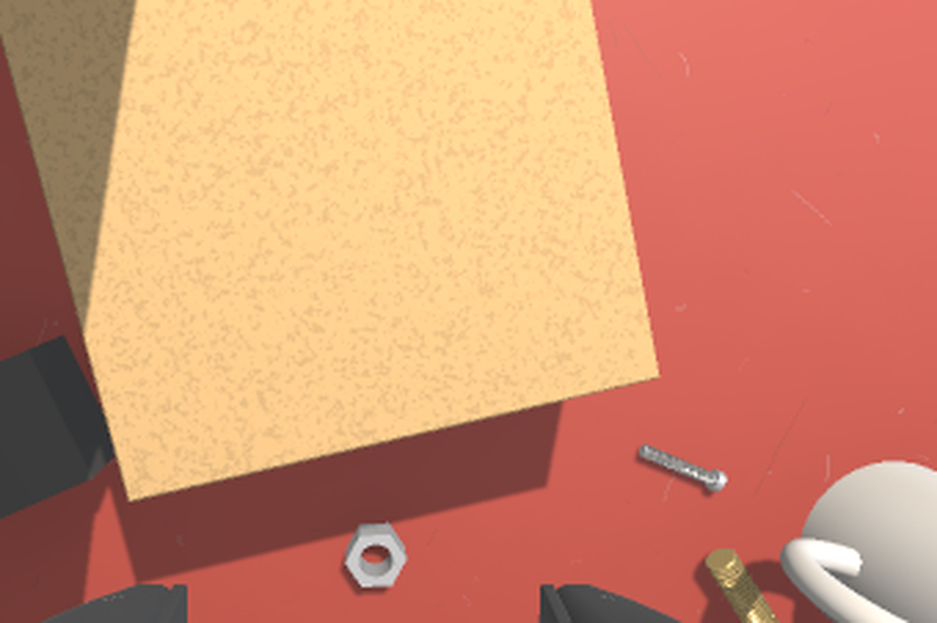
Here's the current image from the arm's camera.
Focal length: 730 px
The in-plane displacement between the gripper axis and the bolt at x=762, y=621 amounts to 14.6 centimetres right and 8.0 centimetres down.
Moving straight along its axis, the tool tip reaches the level of the bolt at x=762, y=621 after 12.3 centimetres.
Only counting the approach direction, the box at x=290, y=28 is forward of the fingertip plane by 6.2 centimetres.
Lining my fingers up with point x=329, y=175 takes a sideways move of 0.9 centimetres left.
Centering the claw on the box at x=290, y=28 means moving it 1.8 centimetres left and 11.7 centimetres up.
